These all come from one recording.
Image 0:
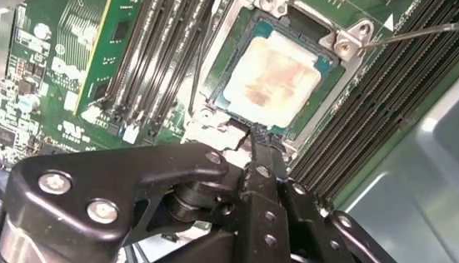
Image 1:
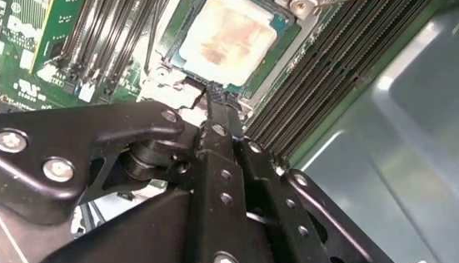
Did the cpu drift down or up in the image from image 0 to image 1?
up

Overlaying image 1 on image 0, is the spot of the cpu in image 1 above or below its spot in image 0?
above

